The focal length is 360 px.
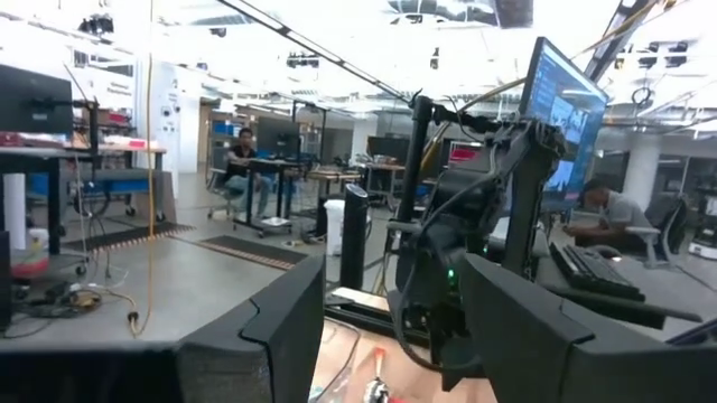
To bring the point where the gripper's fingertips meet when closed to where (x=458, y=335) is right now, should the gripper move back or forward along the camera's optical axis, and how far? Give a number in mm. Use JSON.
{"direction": "forward", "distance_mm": 293}

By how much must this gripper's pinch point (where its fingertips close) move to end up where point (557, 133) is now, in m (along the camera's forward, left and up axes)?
(0.438, -0.287, 0.127)

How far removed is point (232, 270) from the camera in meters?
3.405

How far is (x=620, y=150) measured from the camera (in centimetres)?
509.9

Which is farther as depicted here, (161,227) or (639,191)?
(639,191)

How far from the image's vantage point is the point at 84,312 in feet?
7.696

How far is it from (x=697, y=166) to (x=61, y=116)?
23.300 ft

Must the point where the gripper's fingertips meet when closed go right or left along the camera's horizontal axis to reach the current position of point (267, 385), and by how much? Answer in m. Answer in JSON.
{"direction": "left", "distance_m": 0.025}

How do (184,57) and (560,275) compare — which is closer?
(560,275)

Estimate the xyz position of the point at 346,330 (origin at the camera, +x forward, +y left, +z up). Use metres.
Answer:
(0.717, 0.030, -0.249)

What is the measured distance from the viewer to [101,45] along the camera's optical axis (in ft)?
15.185

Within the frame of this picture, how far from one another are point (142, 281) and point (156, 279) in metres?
0.105

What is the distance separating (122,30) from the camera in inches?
182.75

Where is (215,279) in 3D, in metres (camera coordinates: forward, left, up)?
(3.161, 1.277, -0.652)

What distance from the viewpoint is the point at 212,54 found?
5.429 meters

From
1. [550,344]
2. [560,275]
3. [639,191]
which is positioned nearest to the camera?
[550,344]

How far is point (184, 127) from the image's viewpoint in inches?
216.52

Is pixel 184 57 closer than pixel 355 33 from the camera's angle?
No

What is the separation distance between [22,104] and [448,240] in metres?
3.177

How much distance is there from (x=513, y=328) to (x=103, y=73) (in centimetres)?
599.1

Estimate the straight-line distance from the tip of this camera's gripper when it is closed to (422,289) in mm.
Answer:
284

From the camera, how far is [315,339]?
8.9 cm

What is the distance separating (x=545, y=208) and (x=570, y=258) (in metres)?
0.166

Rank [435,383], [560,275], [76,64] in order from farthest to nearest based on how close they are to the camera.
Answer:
[76,64] > [560,275] > [435,383]

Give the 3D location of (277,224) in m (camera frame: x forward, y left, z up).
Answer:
(4.708, 1.095, -0.255)

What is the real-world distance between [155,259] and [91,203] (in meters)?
0.762

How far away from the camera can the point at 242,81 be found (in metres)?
5.653
